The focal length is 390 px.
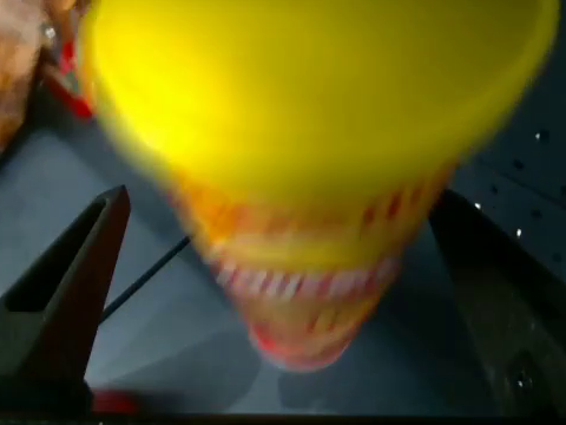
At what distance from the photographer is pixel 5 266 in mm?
260

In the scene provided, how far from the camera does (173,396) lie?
21.6 cm

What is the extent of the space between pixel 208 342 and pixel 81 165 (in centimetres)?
18.3

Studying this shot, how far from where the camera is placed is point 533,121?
197mm

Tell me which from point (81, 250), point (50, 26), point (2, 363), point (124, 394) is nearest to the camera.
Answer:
point (2, 363)

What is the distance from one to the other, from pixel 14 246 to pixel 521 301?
30.9 centimetres

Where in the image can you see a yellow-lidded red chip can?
(318,141)

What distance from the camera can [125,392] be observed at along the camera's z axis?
217mm

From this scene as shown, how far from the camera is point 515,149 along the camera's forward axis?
21.4 cm

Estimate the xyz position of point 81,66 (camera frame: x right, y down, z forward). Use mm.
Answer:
(-165, -120, 301)

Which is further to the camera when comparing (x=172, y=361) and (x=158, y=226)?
(x=158, y=226)

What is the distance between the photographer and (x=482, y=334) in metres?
0.10

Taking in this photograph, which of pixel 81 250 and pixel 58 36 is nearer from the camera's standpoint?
pixel 81 250

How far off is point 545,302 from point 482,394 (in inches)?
6.45

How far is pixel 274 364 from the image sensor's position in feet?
0.73

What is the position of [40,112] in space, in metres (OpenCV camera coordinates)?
(-0.220, -0.091, 0.329)

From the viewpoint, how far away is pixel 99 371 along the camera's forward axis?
8.79 inches

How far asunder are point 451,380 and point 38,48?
1.163 feet
